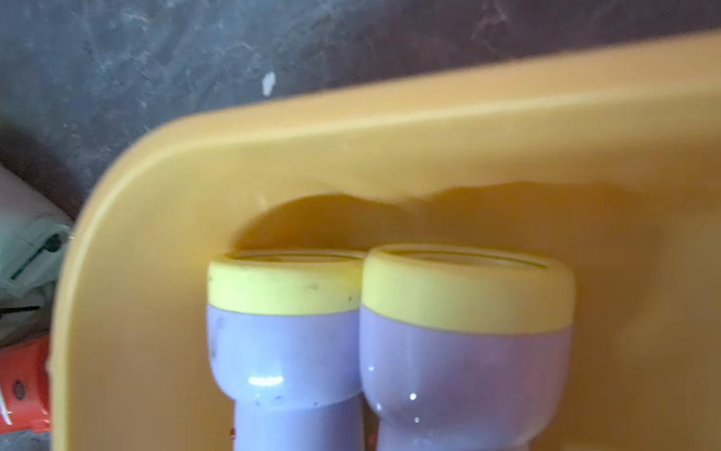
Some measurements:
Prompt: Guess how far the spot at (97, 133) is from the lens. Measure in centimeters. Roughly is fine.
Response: 22 cm

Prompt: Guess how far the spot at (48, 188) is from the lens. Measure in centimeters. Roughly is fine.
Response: 24 cm

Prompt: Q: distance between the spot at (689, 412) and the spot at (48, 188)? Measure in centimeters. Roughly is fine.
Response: 27 cm

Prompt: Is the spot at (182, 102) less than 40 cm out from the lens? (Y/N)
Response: Y

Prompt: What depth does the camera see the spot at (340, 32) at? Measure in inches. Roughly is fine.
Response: 6 in

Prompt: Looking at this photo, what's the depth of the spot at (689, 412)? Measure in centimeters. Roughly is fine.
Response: 9 cm

